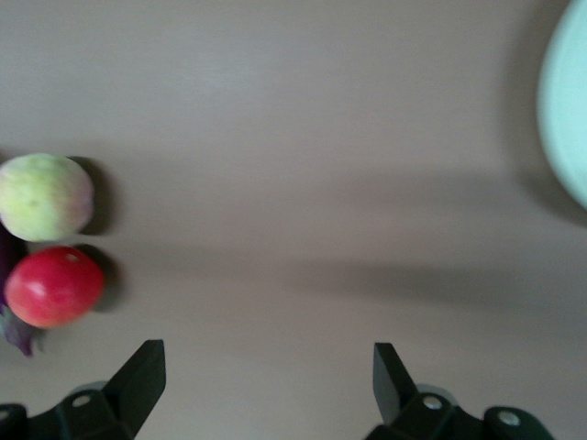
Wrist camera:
Gripper direction (vertical, image) to get closer to the yellowish-green fruit located at (46, 190): up.
Vertical direction of the mint green plate located at (563, 75) from the yellowish-green fruit located at (46, 190) in the frame: up
The mint green plate located at (563, 75) is placed, relative to the yellowish-green fruit located at (46, 190), to the right in this shot.
Toward the yellowish-green fruit located at (46, 190), the red fruit located at (56, 284) must move in the image in this vertical direction: up.
the way the red fruit located at (56, 284) has to move sideways to be horizontally centred in the shot: right.
